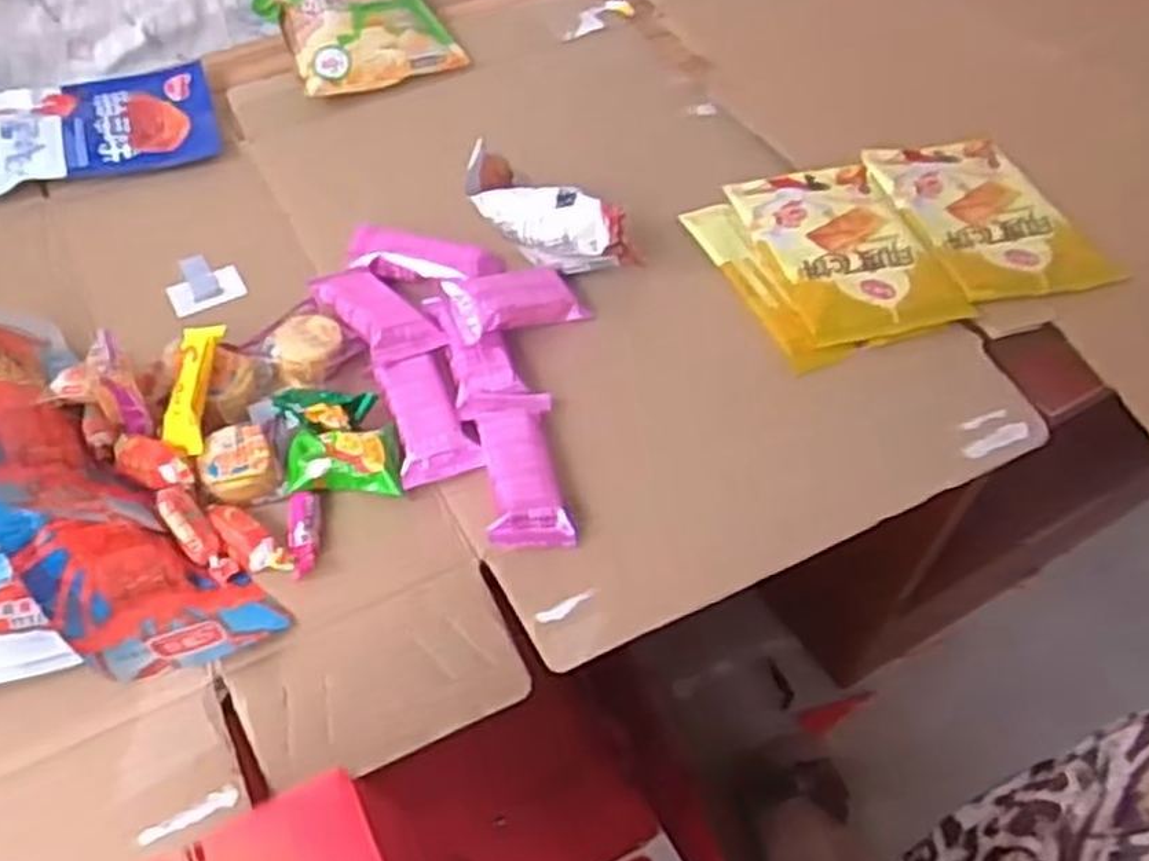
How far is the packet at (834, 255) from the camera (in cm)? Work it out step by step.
Opposite edges: (725, 187), (973, 313)
Physical size ≈ 17.5 cm
Size in pixels = √((973 − 725)² + (313 − 187)²) = 278 px
Focal length ≈ 1000 px
Depth = focal length × physical size ÷ size in pixels = 1000 × 17.5 ÷ 278 = 62.9 cm
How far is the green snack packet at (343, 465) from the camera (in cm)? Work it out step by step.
Opposite edges: (284, 461), (400, 461)
Physical size ≈ 6.3 cm
Size in pixels = 400 − 284 = 116 px
Depth = focal length × physical size ÷ size in pixels = 1000 × 6.3 ÷ 116 = 54.3 cm
